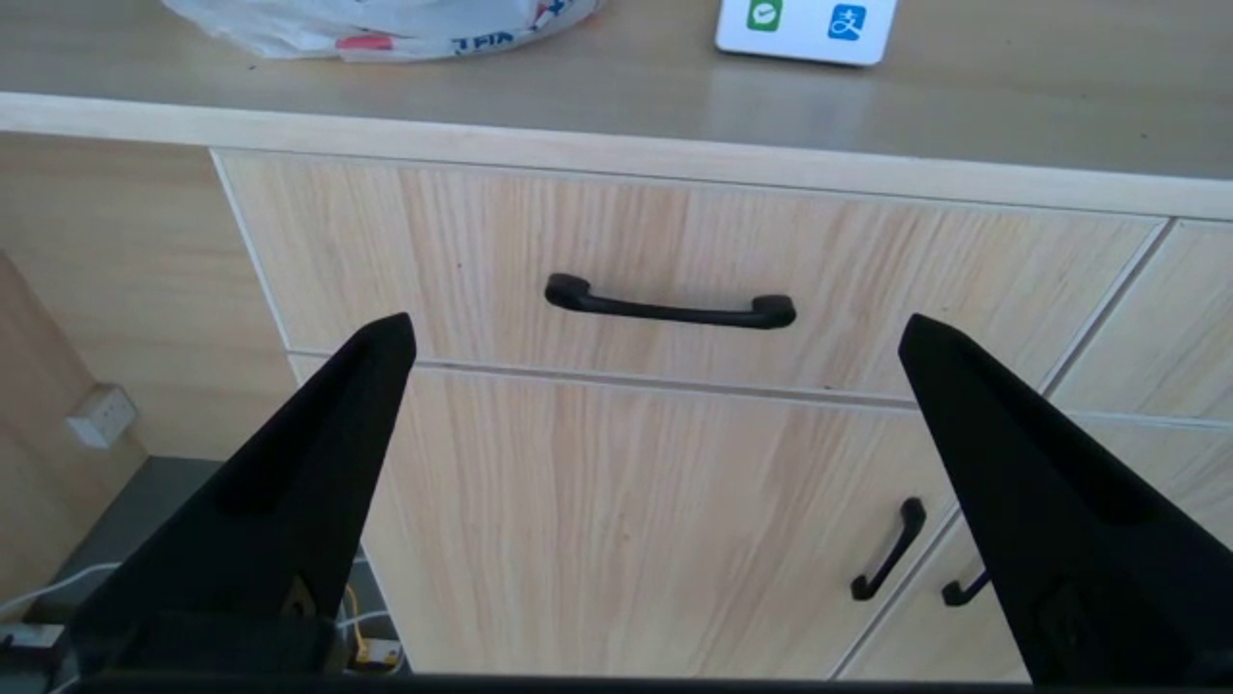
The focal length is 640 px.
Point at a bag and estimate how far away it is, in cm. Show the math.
Location: (353, 29)
Edge pixels: (207, 30), (559, 30)
Size in the image = 559 − 207 = 352 px
Actual size ≈ 17.6 cm
Depth = focal length × actual size / size in the image = 640 × 17.6 / 352 = 32.0 cm
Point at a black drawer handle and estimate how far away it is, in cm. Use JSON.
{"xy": [867, 587], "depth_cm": 47.7}
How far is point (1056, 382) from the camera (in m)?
0.340
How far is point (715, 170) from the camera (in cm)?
26.8
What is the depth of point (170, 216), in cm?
88.1
